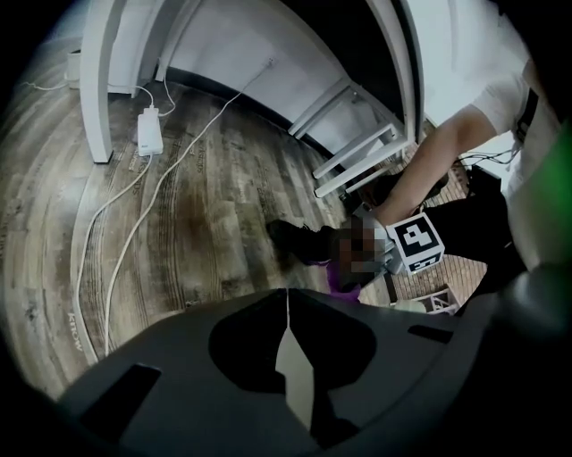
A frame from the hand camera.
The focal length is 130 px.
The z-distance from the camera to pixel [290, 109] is 93 centimeters.
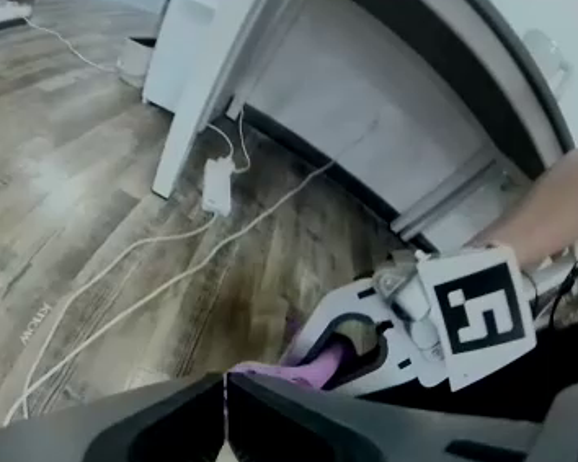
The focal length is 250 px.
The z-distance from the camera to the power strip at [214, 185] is 73 centimeters.
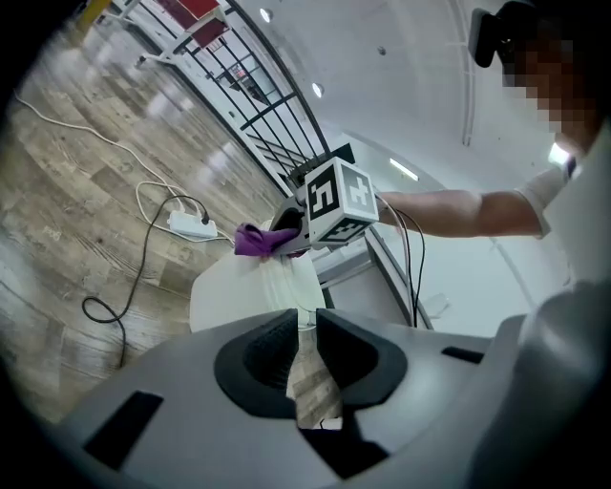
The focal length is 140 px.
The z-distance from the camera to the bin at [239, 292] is 29 centimeters.
